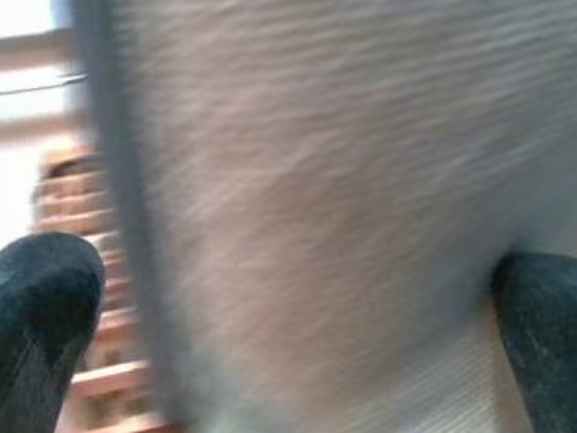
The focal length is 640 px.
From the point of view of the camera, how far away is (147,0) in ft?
0.224

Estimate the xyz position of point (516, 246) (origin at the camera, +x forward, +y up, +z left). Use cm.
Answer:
(9.1, -0.4, -3.1)

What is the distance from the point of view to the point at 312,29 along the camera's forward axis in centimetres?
6.6

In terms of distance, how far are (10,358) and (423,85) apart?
0.054 metres

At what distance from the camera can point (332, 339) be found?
0.087 m

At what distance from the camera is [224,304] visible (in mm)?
90

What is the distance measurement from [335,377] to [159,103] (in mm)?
45

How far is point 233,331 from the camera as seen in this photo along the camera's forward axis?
0.092 meters

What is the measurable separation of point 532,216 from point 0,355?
69 millimetres

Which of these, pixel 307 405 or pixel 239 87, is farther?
pixel 307 405

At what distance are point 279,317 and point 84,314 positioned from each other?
0.027 m

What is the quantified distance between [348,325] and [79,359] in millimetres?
41

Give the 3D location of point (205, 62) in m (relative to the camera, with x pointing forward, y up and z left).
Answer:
(0.070, 0.017, 0.009)

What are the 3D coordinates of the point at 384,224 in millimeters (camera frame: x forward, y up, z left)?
(78, -1, -11)

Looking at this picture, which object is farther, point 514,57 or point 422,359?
point 422,359

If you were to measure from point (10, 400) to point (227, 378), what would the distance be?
0.112 ft

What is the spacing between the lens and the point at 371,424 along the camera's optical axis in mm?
97

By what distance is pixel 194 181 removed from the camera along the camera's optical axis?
8.0 cm

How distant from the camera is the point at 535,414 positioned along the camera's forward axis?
0.295 ft

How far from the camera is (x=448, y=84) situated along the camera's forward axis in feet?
0.225
